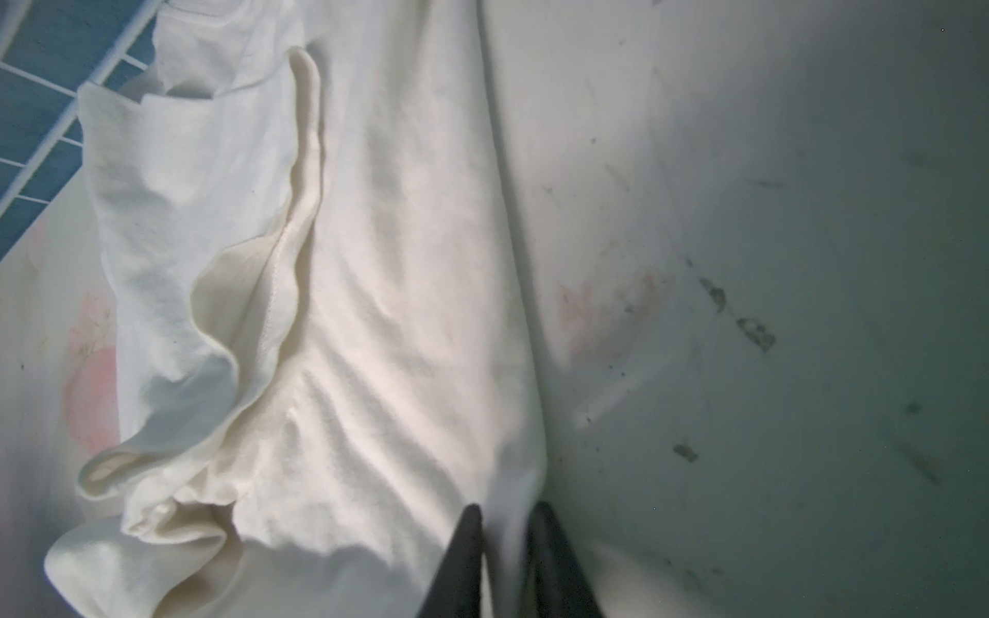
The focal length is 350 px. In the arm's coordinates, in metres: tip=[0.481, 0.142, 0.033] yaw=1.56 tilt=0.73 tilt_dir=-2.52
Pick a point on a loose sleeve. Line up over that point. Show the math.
Loose sleeve: at (256, 321)
Where the gripper would land: (501, 518)
Error right in the image ≈ -0.104 m
Error up in the image ≈ 0.055 m
Image right, in the arm's axes = (cos(yaw), sin(yaw)) = (cos(1.56), sin(1.56)) = (0.011, 1.000)
Image up, in the arm's axes = (-sin(yaw), cos(yaw)) = (-1.000, 0.011)
Move = error right * image right + error up * image up = -0.104 * (0.011, 1.000) + 0.055 * (-1.000, 0.011) = (-0.056, -0.103) m
Goal = tip + move = (0.481, 0.142) + (-0.056, -0.103) = (0.425, 0.039) m
Length of the move = sqrt((-0.056)^2 + (-0.103)^2) = 0.117 m
Lined up already (within 0.02 m)? 0.117 >= 0.02, so no
